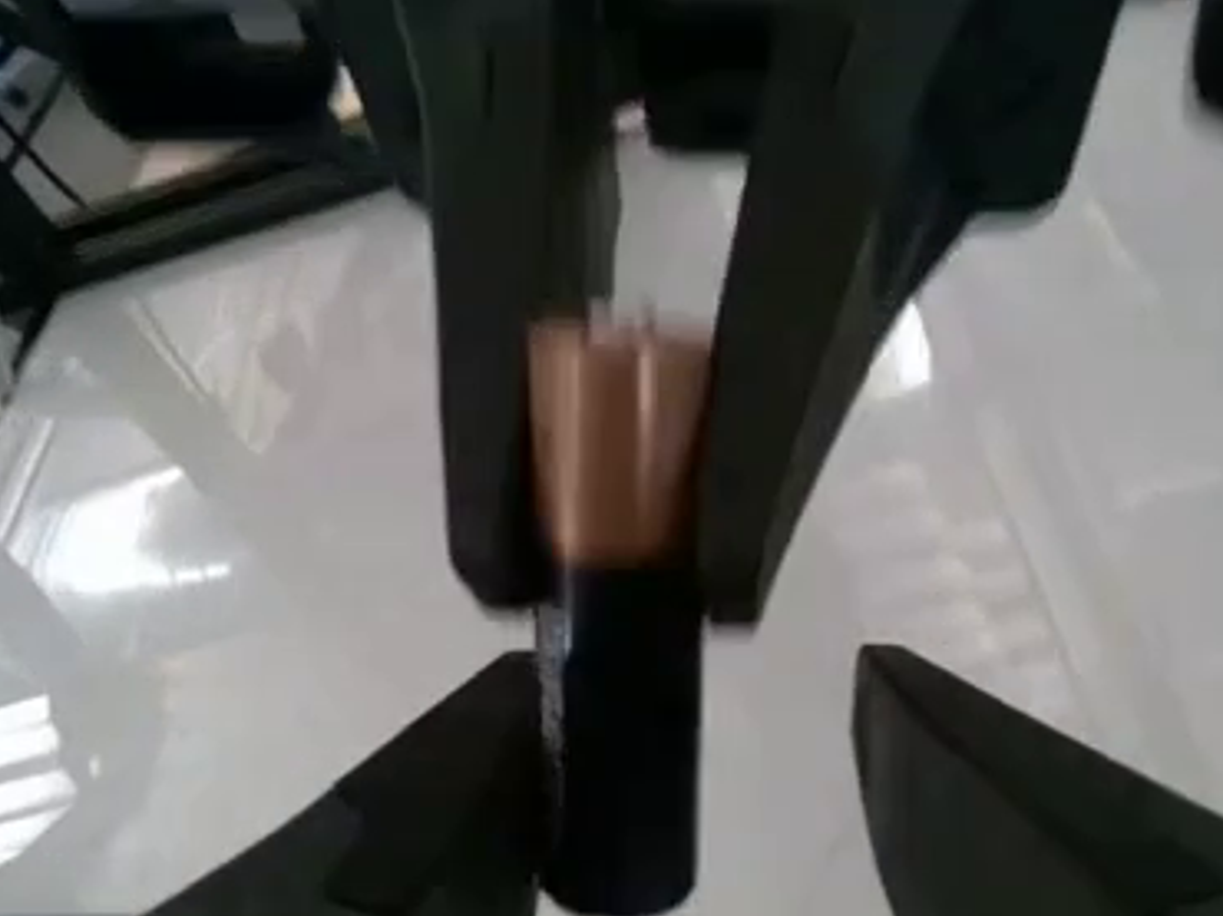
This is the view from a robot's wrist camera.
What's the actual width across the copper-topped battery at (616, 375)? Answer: Looks like 1.2 centimetres.
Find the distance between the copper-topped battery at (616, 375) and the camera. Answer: Roughly 7.8 centimetres.
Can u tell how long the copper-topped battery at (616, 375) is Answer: 1.8 centimetres.
